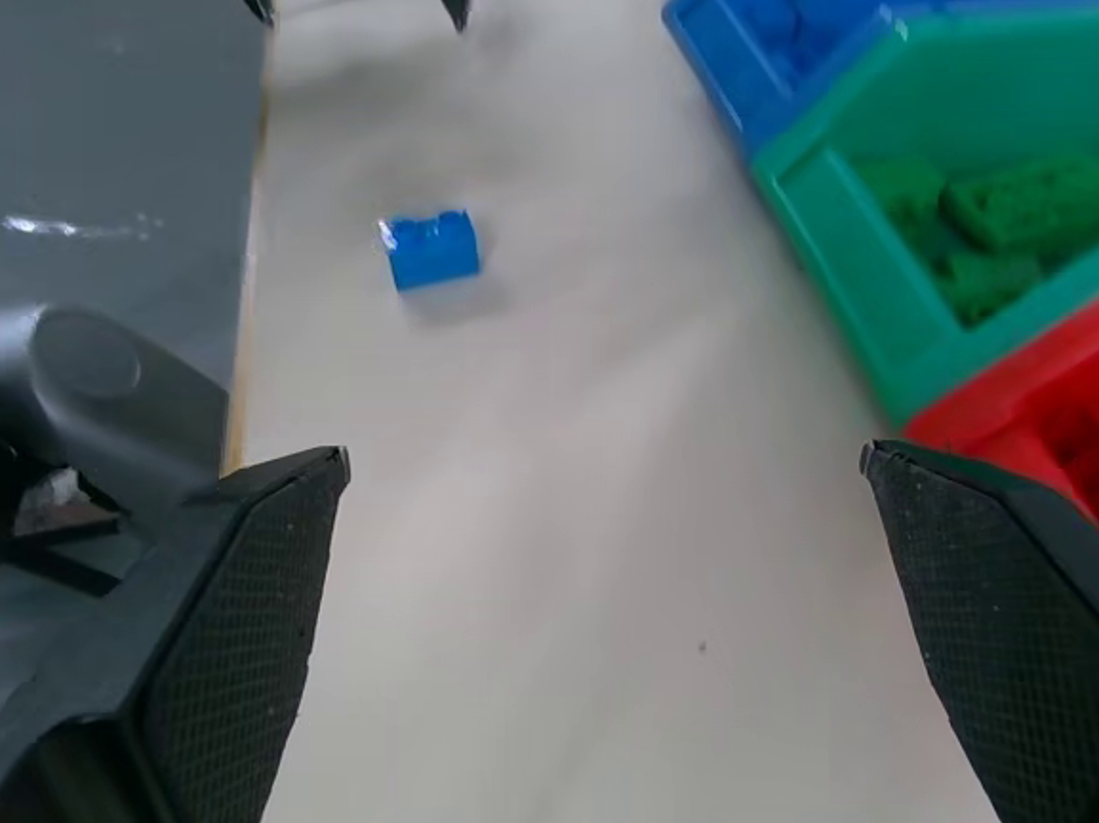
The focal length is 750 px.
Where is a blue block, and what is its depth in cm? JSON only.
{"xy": [433, 252], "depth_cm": 26.4}
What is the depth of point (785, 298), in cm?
27.9
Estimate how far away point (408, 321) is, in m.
0.27
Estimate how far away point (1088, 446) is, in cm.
19.0
